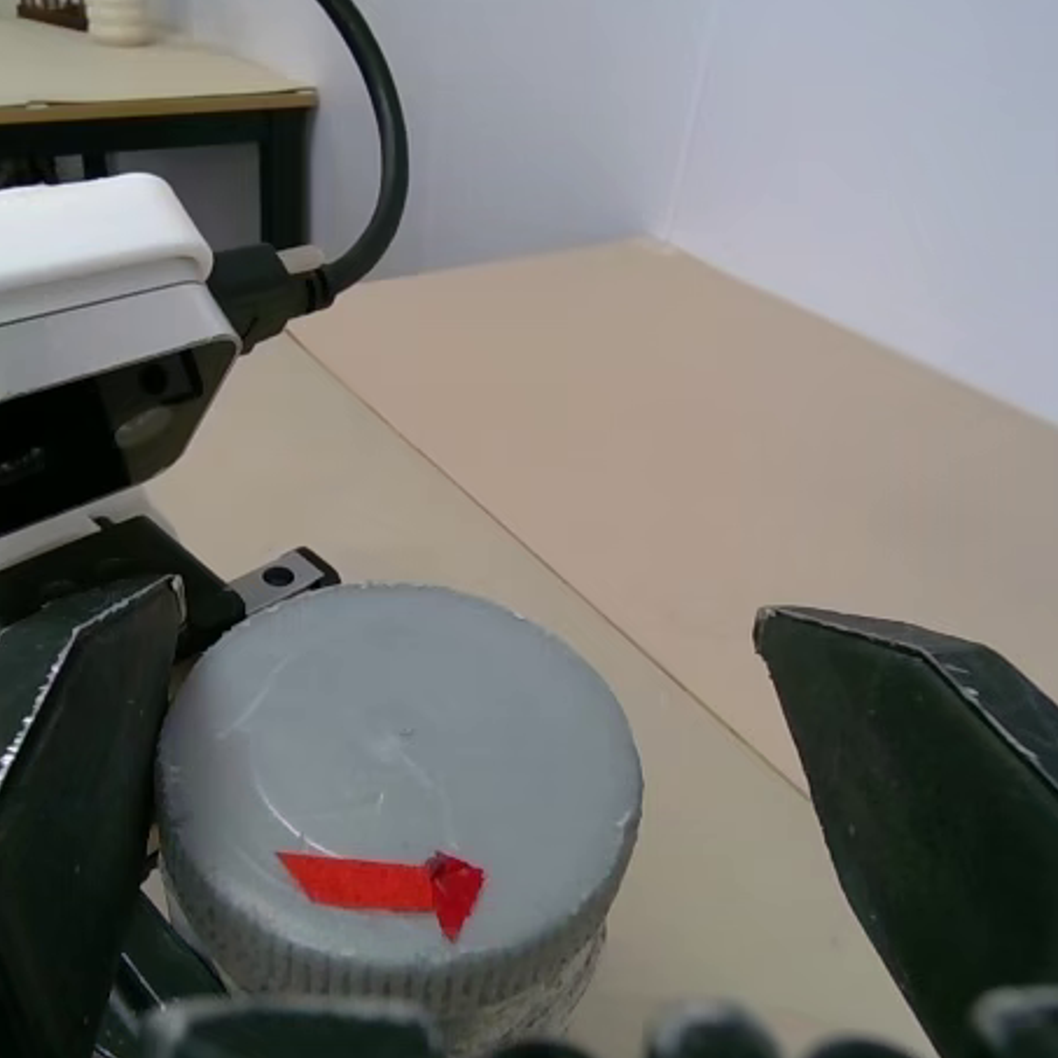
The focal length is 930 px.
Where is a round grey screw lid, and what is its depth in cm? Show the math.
Pixel: (398, 804)
Edges: (165, 720), (617, 893)
Size in the image = sqrt((617 - 165)^2 + (893 - 720)^2) = 484 px
Actual size ≈ 4.5 cm
Depth = focal length * actual size / size in the image = 930 * 4.5 / 484 = 8.6 cm
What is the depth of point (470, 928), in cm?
7.4
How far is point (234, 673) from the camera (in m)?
0.095
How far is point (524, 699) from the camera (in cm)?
9.3
